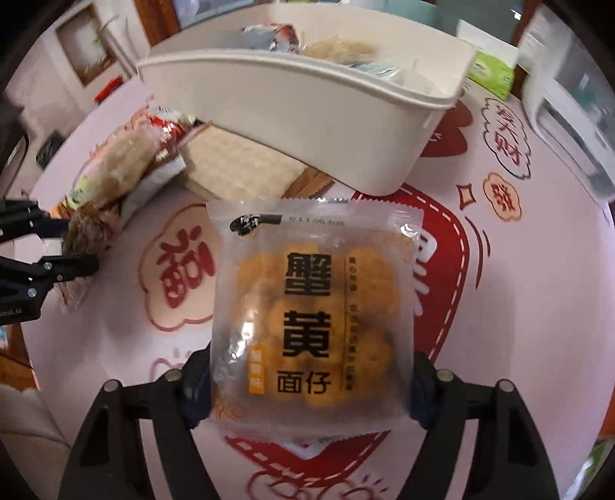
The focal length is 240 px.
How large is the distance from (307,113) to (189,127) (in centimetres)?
15.0

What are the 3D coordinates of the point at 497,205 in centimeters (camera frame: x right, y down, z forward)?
(16.2, -5.0, 14.9)

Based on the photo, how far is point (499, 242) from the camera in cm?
13.8

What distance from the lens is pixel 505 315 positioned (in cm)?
12.0

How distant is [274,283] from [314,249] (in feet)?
0.07

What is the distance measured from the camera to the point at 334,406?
0.238 feet

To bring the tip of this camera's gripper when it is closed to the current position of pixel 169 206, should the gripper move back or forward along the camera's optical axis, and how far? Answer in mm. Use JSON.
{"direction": "forward", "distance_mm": 26}

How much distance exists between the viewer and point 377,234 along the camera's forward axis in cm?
9.6

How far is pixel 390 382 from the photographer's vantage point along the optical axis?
0.250 feet

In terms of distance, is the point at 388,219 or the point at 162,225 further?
the point at 162,225

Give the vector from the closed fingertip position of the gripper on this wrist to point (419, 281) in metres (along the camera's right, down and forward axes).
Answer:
(0.066, -0.026, 0.002)

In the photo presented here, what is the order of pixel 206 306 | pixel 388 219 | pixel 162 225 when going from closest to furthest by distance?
pixel 388 219 → pixel 206 306 → pixel 162 225

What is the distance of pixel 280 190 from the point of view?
5.48 inches

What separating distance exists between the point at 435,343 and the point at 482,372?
0.152 feet

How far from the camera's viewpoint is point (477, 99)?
0.696 feet

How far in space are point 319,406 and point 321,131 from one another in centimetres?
13.1

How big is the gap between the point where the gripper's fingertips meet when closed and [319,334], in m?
0.05

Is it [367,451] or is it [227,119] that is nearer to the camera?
[367,451]

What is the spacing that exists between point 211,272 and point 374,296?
0.325 ft

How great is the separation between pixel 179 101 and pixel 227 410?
25.3 centimetres

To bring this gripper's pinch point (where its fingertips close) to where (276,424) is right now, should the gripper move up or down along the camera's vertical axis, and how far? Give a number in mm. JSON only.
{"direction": "down", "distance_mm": 21}

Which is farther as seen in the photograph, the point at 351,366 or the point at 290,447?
the point at 290,447

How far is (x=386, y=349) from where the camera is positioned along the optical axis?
0.263ft

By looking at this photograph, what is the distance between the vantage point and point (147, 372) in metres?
0.12

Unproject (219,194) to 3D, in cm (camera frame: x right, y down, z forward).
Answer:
(-5.8, -4.6, 14.1)

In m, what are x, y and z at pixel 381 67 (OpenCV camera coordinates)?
(0.071, -0.191, 0.161)

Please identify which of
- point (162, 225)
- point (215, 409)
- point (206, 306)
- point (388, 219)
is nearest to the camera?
point (215, 409)
